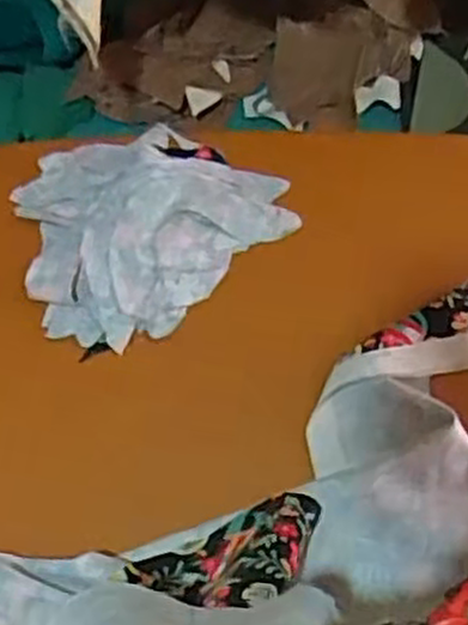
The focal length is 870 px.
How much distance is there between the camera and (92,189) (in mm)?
676

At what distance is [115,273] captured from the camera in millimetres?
634

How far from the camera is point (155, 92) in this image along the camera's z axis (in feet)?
2.65

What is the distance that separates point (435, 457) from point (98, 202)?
1.033 ft

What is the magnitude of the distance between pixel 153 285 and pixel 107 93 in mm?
254

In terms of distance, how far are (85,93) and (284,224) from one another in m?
0.27

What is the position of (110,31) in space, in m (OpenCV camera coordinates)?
(-0.122, -0.280, 0.912)

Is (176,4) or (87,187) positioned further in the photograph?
(176,4)

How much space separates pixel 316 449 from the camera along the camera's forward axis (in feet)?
1.85

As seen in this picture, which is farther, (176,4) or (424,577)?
(176,4)

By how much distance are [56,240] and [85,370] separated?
0.350ft

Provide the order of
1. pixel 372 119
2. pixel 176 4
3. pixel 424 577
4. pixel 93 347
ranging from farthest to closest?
1. pixel 176 4
2. pixel 372 119
3. pixel 93 347
4. pixel 424 577

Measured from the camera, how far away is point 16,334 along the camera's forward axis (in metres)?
0.64

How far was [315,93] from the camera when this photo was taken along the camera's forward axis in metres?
0.83

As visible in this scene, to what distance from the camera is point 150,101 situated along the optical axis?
0.81 m

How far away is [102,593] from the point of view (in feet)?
1.36

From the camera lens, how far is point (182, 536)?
539 millimetres

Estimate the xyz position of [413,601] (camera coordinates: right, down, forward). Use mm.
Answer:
(111, 180, 519)

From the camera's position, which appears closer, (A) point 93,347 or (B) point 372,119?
(A) point 93,347

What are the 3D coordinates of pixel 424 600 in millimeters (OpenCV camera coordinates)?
(118, 179, 519)

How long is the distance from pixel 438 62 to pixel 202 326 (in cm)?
34.7

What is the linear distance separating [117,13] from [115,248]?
1.204 ft

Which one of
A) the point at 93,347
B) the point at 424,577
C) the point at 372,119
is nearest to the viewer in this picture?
the point at 424,577
